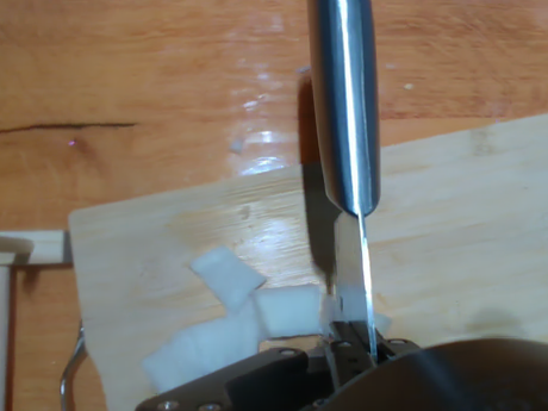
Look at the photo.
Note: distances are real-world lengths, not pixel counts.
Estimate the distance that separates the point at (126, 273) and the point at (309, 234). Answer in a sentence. Taking depth into account, the point at (126, 273) and the point at (309, 234) are 10.7 cm apart.
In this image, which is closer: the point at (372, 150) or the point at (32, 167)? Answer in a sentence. In this photo, of the point at (372, 150) and the point at (32, 167), the one closer to the camera is the point at (372, 150).
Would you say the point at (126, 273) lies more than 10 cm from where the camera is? Yes.
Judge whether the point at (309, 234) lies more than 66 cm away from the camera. No.
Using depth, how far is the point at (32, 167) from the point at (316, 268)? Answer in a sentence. The 3D distance between the point at (32, 167) and the point at (316, 268) comes to 18.5 cm.
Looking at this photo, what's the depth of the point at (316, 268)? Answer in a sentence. The point at (316, 268) is at a depth of 30.8 cm.
